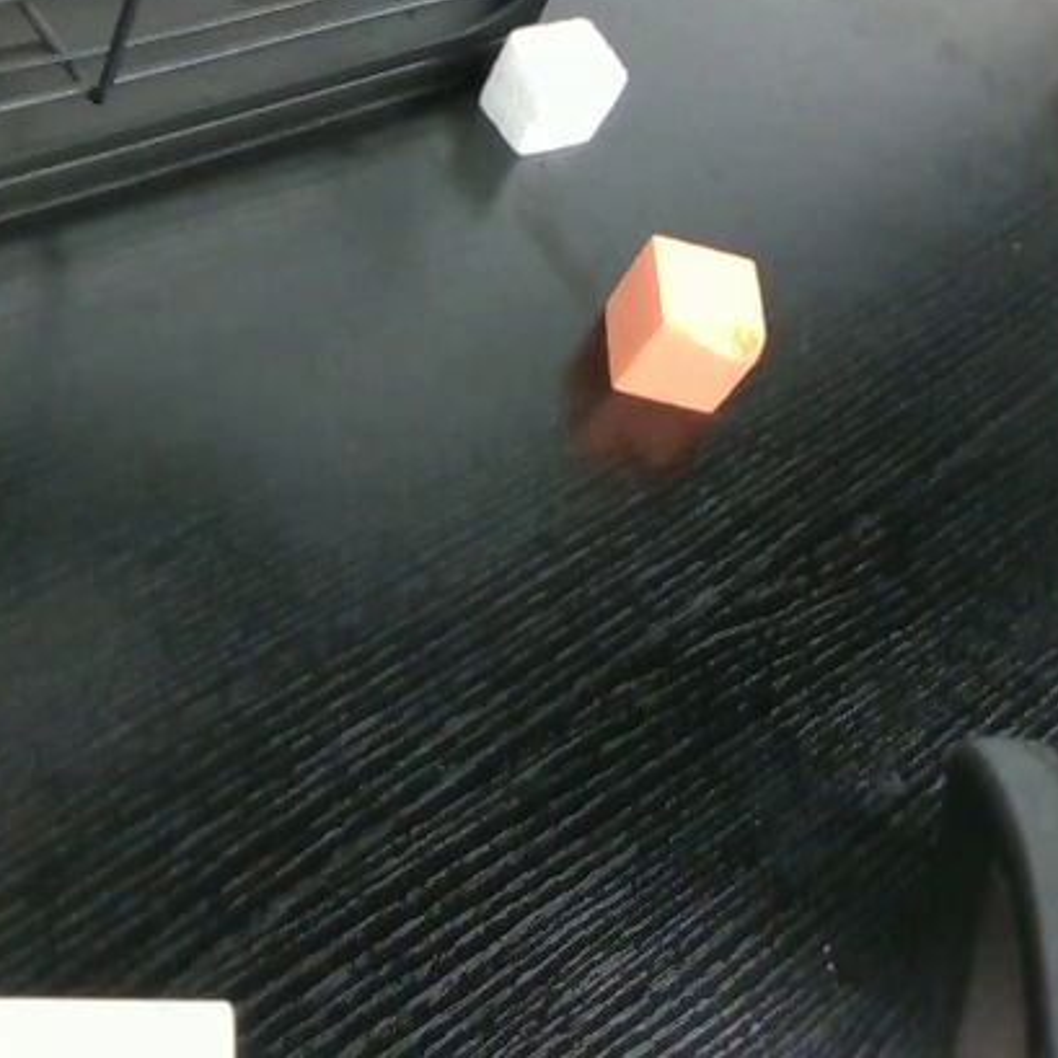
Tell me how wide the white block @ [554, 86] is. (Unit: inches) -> 1.9
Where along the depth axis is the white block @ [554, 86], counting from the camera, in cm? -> 53.5
